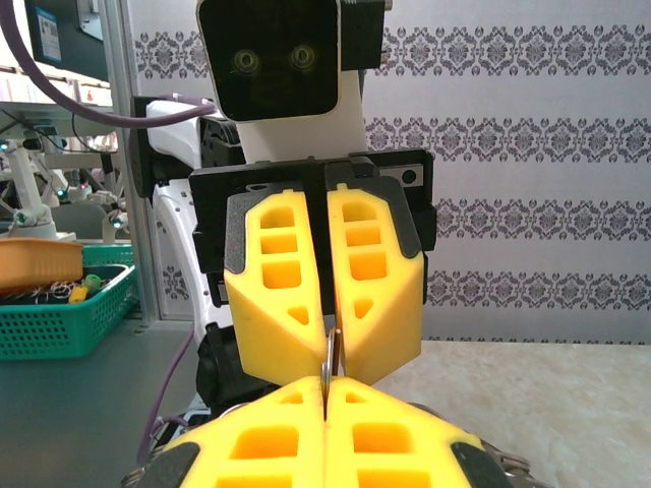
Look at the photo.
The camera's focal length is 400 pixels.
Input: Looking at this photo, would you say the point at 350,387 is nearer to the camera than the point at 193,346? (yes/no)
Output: yes
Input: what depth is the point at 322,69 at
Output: about 138mm
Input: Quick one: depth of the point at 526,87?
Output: about 637mm
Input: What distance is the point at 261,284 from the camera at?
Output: about 108mm
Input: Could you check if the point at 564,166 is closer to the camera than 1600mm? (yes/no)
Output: yes
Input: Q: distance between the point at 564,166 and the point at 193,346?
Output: about 696mm
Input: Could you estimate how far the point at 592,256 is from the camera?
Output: about 709mm
